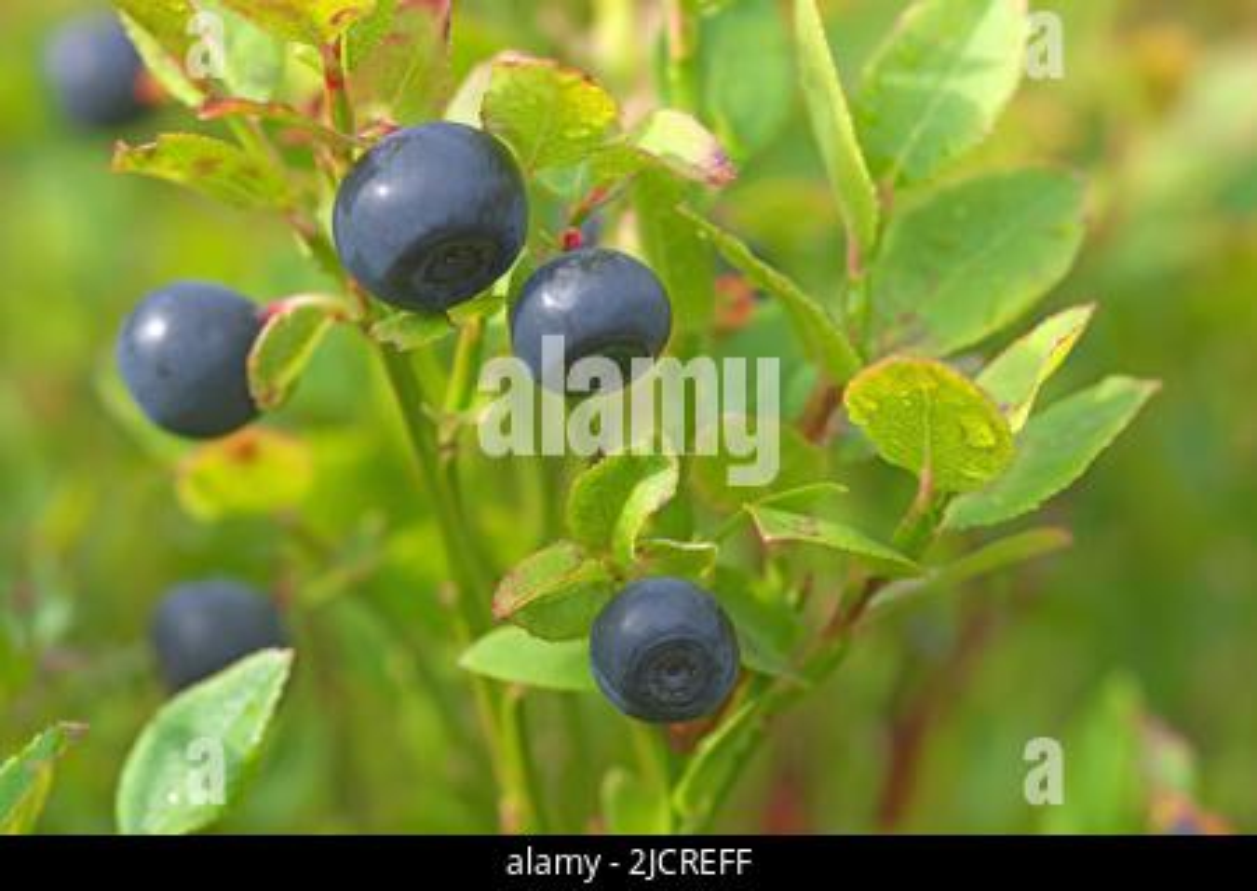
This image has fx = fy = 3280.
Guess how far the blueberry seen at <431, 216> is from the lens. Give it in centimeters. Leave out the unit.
12.8
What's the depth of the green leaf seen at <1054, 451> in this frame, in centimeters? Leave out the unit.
14.3
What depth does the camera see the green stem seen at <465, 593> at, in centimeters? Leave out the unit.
14.9
